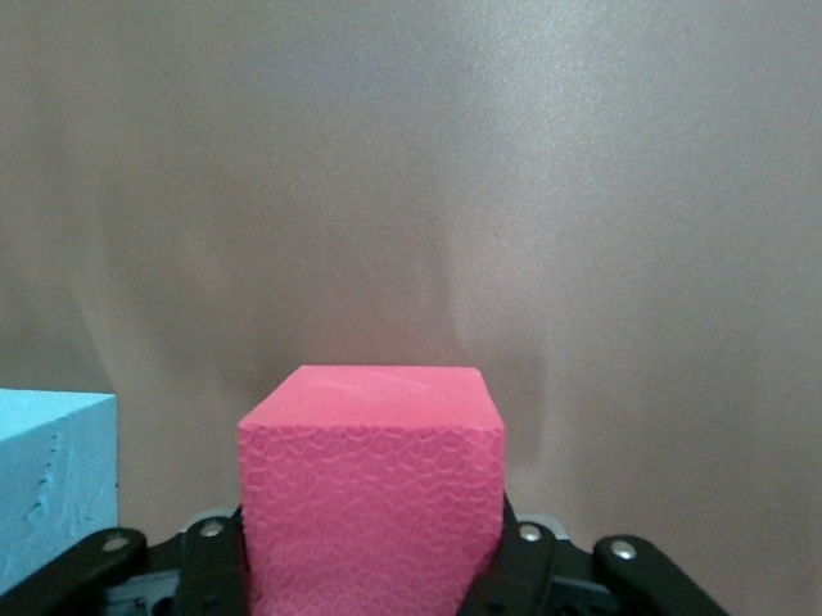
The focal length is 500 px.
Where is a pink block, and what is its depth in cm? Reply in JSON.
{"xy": [373, 465], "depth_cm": 10.0}
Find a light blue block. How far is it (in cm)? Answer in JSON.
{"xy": [58, 435], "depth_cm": 14.4}
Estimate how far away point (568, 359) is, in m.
0.162
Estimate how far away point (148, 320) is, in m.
0.168
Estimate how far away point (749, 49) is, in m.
0.152
